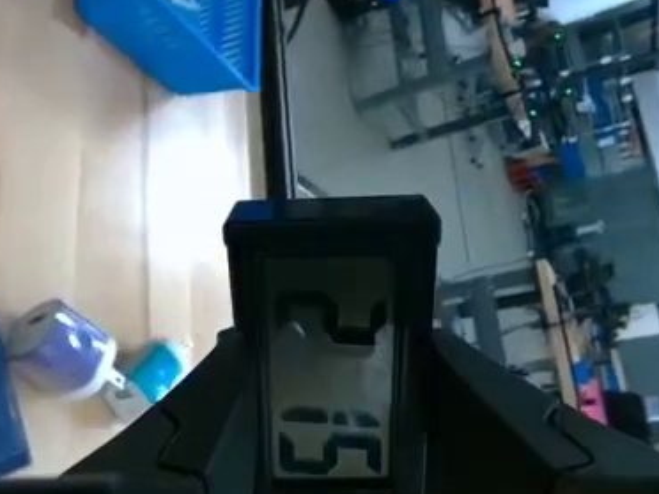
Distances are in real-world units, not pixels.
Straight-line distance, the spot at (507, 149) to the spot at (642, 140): 1.07 m.
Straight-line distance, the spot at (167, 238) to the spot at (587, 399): 2.84 m.
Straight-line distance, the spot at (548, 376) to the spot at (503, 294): 0.46 m.
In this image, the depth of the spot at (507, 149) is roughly 5.27 m.
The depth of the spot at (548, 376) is 2.95 m.
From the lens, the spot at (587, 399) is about 2.76 m away.
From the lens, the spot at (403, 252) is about 0.09 m away.
